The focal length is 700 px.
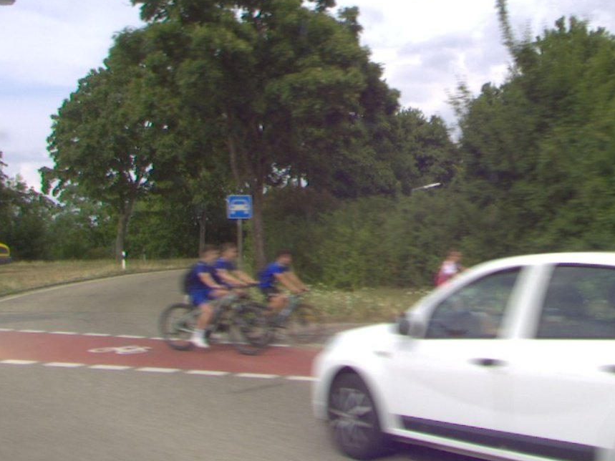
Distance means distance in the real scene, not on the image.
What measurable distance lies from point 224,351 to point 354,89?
32.5 feet

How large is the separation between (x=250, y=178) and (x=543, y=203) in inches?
421

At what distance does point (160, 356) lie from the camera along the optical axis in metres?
11.0

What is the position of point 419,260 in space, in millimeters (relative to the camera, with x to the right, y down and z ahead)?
(3122, 791, 19133)

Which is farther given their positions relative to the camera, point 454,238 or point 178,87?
point 178,87

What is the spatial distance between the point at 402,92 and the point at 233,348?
13681 millimetres

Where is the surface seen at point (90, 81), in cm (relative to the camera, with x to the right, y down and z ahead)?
(-1412, -961, 5071)

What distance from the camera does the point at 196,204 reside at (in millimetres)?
73905

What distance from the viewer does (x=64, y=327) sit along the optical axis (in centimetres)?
1497

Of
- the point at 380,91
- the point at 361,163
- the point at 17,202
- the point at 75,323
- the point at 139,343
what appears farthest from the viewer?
the point at 17,202

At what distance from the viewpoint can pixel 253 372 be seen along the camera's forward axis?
9.47 metres

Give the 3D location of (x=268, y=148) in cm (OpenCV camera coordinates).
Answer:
(-116, -257, 2369)

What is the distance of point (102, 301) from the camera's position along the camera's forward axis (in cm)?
2286

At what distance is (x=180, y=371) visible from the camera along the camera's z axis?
9.48m

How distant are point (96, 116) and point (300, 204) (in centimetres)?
2386

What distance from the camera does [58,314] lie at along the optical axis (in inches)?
713

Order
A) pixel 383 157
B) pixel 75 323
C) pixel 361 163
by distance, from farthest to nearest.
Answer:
pixel 383 157, pixel 361 163, pixel 75 323

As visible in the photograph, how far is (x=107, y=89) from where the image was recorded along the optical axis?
153 ft

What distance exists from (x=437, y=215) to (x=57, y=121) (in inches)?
1497

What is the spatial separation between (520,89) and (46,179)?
127 ft

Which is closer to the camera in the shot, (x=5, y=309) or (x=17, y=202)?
(x=5, y=309)

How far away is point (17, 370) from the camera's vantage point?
9683mm

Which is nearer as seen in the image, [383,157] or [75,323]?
[75,323]
